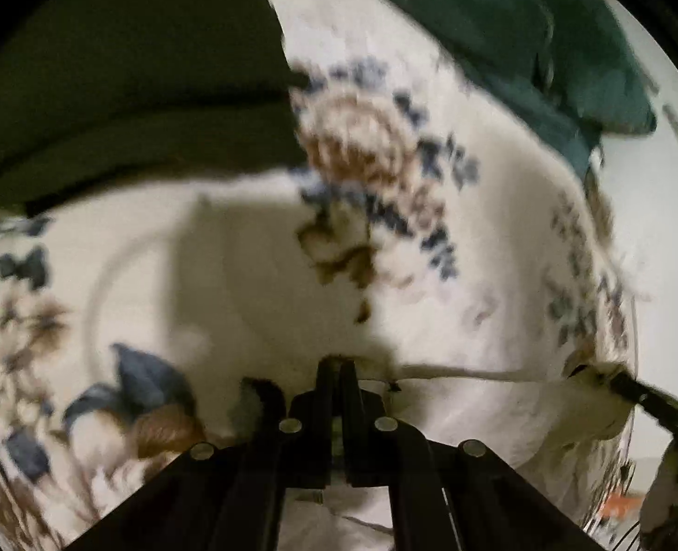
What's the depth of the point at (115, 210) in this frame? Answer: around 14.5 cm
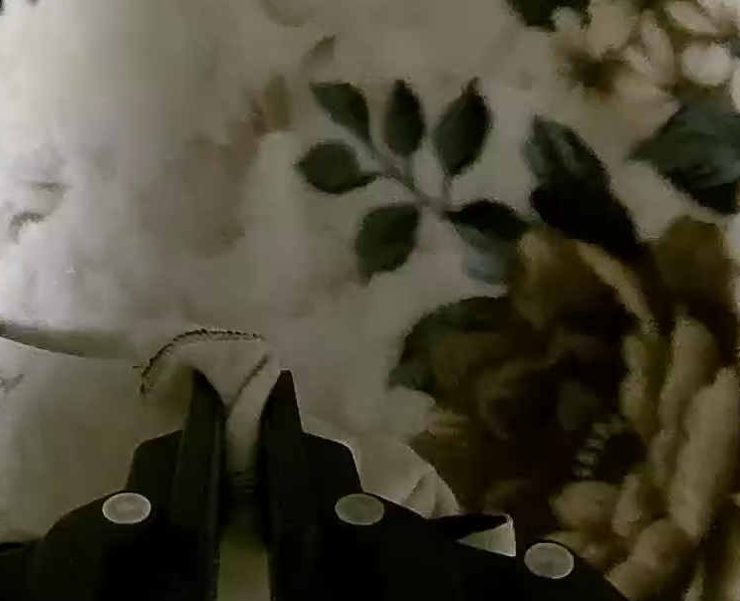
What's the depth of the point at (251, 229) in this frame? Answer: around 22.4 cm
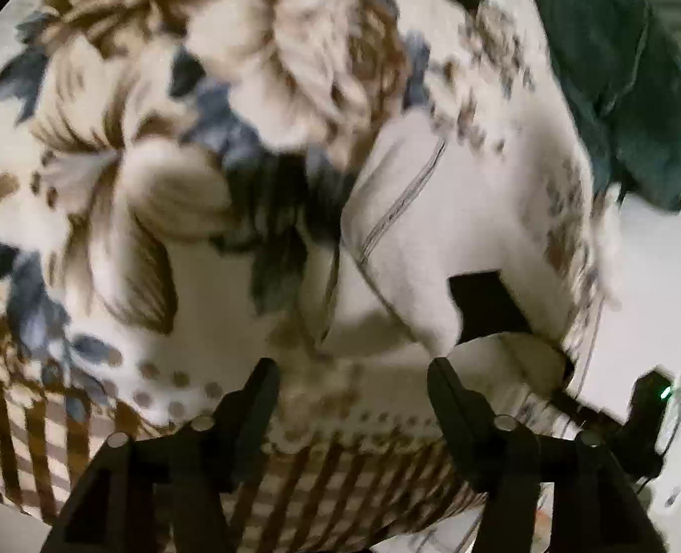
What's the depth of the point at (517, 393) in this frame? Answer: around 34.7 cm
